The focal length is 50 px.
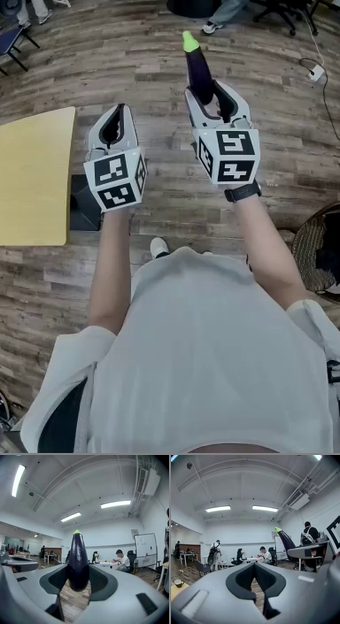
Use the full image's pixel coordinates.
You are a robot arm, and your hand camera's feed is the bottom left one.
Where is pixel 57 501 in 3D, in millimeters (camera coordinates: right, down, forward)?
(-1315, -1950, 1924)

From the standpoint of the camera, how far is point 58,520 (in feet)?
10.778

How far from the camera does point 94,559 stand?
9.654ft

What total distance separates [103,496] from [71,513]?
2.062m

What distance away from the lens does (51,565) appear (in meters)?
3.225

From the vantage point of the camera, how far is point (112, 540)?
116.30 inches

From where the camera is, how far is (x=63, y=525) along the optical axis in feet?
13.546

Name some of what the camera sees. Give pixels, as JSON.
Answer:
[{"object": "eggplant", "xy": [78, 561]}]

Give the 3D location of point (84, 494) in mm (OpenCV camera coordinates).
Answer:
(53, -1992, 1804)

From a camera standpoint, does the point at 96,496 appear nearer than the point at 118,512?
Yes

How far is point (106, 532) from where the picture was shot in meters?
3.166

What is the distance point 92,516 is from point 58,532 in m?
2.975

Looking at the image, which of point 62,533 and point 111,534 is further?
point 62,533

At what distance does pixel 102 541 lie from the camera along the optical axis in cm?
318.3

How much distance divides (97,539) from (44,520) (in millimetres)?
3936

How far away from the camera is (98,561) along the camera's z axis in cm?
187.2

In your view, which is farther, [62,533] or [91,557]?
[62,533]

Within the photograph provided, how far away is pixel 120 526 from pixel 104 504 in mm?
1999
